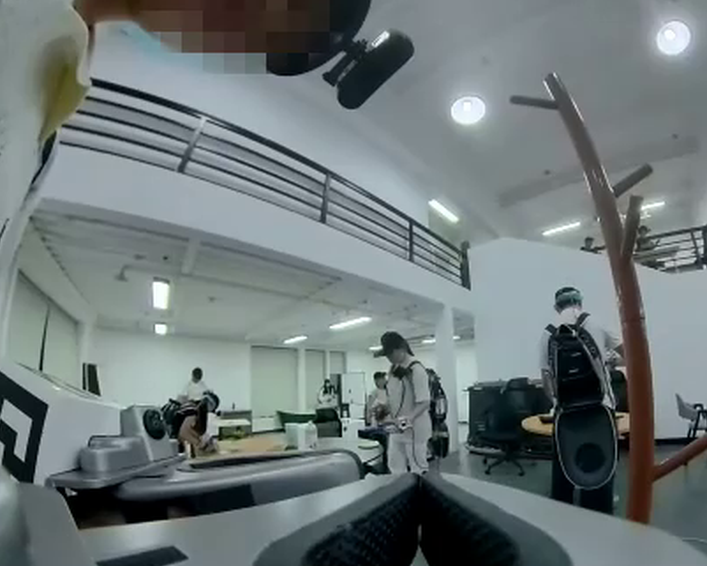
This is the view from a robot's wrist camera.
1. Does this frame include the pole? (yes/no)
Yes.
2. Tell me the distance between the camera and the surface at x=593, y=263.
I'd estimate 3.47 metres.
